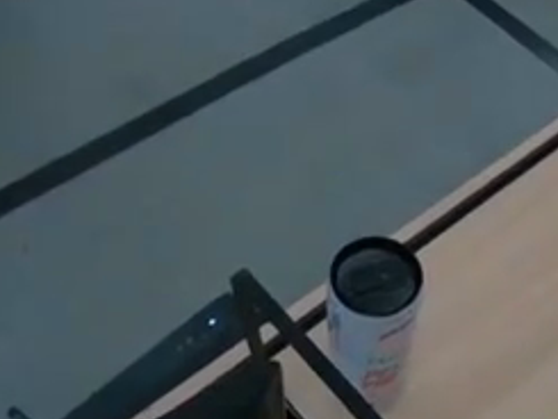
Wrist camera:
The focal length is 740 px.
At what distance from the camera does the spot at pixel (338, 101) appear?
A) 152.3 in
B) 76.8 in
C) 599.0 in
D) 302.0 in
B
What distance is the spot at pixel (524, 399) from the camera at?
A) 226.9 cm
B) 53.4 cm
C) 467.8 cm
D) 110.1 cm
B
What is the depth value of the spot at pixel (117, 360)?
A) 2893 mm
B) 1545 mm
B
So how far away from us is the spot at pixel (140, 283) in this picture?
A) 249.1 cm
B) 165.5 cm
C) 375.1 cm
B
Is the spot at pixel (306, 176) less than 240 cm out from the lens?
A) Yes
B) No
A
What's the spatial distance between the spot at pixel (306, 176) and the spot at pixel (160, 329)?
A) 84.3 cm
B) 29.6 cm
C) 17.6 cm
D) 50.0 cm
D
